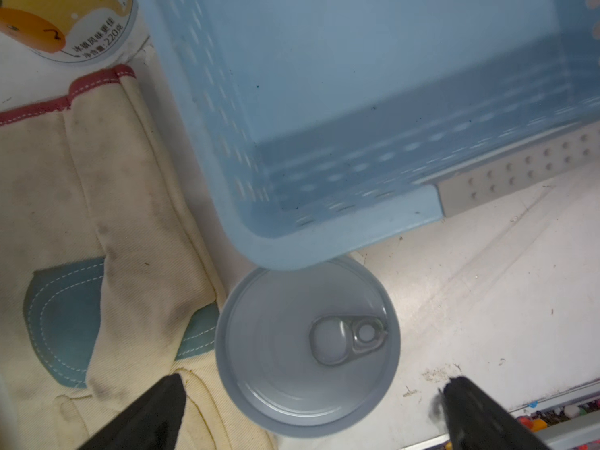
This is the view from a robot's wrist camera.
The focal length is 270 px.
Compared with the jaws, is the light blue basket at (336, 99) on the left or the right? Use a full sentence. In the photo, the light blue basket at (336, 99) is found to the right of the gripper.
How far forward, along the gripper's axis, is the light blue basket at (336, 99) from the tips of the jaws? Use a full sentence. For the fingertips to be even with the light blue basket at (336, 99), the arm must advance 11.4 cm.
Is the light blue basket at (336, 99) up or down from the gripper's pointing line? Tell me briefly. Shift up.
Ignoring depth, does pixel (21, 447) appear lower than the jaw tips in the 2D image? Yes.
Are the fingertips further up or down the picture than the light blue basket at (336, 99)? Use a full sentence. The fingertips are further down in the picture.
